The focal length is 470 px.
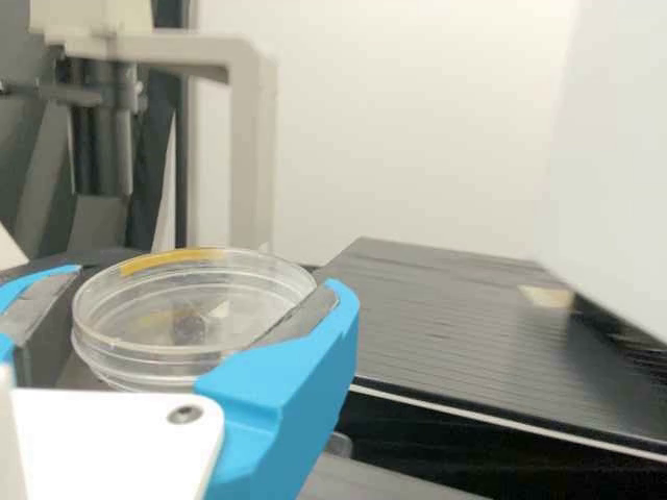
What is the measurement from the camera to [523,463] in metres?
0.272

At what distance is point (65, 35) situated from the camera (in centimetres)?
33.3

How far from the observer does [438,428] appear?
28.5 cm

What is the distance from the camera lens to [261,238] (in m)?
0.355

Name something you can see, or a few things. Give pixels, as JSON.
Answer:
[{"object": "clear round petri dish", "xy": [147, 352]}]

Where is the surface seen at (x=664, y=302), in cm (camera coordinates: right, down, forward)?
(22.0, 3.6, 31.3)

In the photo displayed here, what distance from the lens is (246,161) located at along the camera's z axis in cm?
32.9

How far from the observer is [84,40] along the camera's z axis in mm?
333

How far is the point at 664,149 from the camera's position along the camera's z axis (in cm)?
32.4

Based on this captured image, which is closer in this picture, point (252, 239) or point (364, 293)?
point (252, 239)

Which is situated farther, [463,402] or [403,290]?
[403,290]

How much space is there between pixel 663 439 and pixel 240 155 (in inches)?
12.25

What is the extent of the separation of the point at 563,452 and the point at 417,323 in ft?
0.539

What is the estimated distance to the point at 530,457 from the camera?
0.888 ft

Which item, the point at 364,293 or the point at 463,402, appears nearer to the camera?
the point at 463,402

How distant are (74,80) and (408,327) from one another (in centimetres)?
32.2

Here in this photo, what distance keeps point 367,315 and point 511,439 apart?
0.172 meters

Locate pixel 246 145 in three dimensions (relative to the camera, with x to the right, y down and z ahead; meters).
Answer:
(-0.060, -0.072, 0.326)
